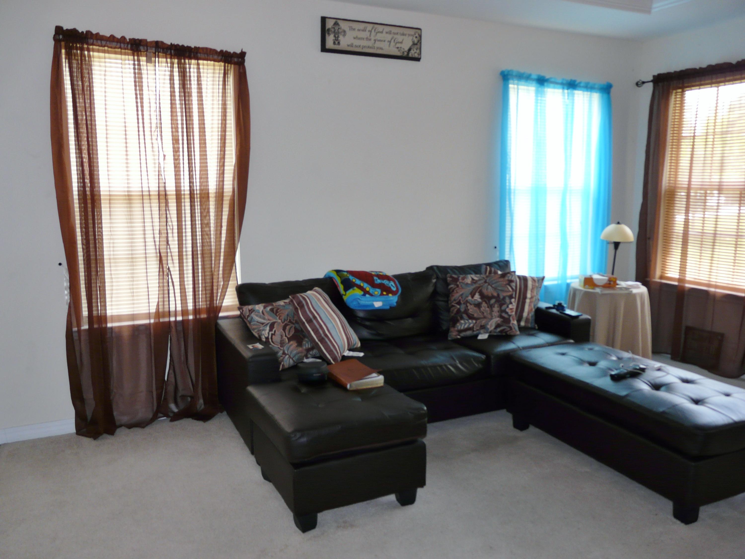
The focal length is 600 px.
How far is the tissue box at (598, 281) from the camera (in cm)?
417.1
